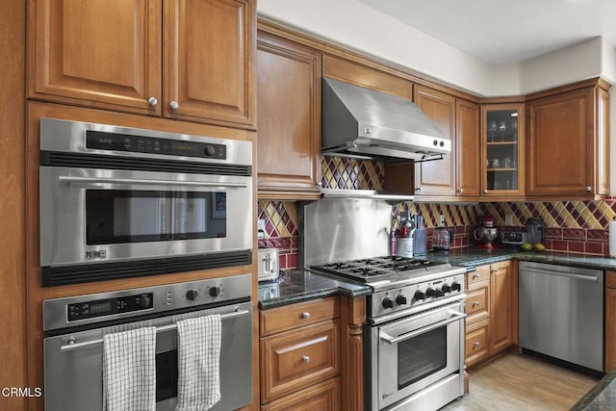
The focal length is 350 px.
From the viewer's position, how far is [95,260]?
49.0 inches

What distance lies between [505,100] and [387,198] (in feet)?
5.66

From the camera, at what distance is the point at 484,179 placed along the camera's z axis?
3326 millimetres

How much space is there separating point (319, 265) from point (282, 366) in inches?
33.8

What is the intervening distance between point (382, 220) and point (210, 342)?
1.80 metres

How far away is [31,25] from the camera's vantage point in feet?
3.81

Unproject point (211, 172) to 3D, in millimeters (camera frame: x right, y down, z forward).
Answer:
(-420, -142, 1507)

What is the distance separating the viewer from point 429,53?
9.33 ft

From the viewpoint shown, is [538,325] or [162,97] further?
[538,325]

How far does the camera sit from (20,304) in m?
1.15

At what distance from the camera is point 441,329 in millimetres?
2348

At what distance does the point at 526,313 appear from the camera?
3094 mm

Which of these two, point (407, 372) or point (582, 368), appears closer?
point (407, 372)

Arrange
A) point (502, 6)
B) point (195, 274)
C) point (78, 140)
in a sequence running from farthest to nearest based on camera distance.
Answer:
point (502, 6)
point (195, 274)
point (78, 140)

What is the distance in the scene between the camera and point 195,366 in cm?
143

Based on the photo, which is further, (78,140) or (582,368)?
(582,368)

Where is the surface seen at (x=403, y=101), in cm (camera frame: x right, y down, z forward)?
(73, -79, 263)

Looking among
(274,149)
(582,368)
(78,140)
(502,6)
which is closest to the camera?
(78,140)

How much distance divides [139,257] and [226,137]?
630 millimetres

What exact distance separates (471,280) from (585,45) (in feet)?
7.26

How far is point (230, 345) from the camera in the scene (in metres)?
1.55

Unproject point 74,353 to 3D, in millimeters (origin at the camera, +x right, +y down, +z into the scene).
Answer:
(-810, 515, 1206)

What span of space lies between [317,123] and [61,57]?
1366 mm
